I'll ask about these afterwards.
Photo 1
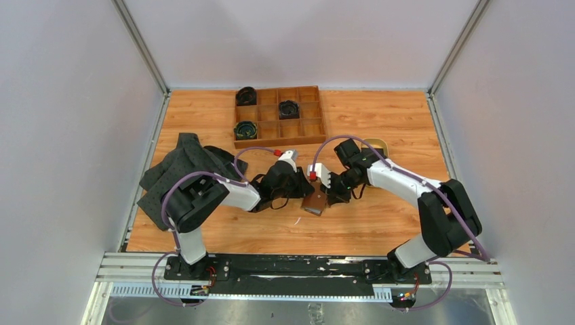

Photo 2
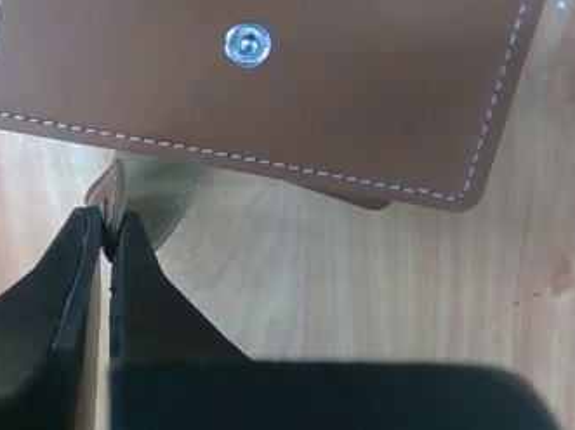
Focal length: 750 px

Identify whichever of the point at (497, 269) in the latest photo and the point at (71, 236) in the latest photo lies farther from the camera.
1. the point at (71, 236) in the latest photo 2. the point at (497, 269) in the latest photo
2
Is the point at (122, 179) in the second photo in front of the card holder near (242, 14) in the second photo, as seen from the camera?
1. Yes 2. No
2
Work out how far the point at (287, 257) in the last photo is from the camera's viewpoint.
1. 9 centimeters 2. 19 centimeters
2
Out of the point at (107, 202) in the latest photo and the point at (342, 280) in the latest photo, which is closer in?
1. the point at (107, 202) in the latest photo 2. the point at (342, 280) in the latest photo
1
